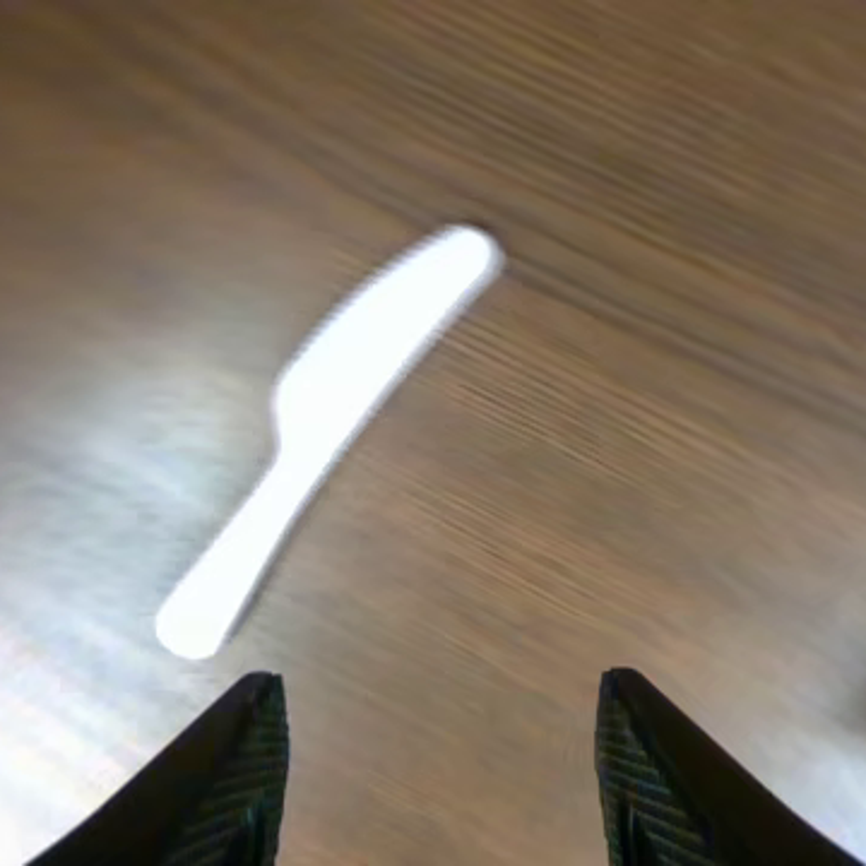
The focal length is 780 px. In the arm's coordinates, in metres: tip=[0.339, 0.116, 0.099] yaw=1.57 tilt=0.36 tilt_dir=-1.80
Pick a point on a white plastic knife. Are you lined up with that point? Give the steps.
White plastic knife: pixel (362, 350)
Where the gripper would land: (598, 424)
Gap right in the image ≈ -0.062 m
Gap up in the image ≈ 0.012 m
Image right, in the arm's axes = (cos(yaw), sin(yaw)) = (cos(1.57), sin(1.57)) = (0.001, 1.000)
Image up, in the arm's axes = (-sin(yaw), cos(yaw)) = (-1.000, 0.001)
Move = gap right × image right + gap up × image up = -0.062 × (0.001, 1.000) + 0.012 × (-1.000, 0.001) = (-0.012, -0.062) m
Target = tip + move = (0.339, 0.116) + (-0.012, -0.062) = (0.327, 0.054) m
Length of the move = √((-0.012)² + (-0.062)²) = 0.063 m
Lined up (within 0.02 m)? 0.063 ≥ 0.02, so no
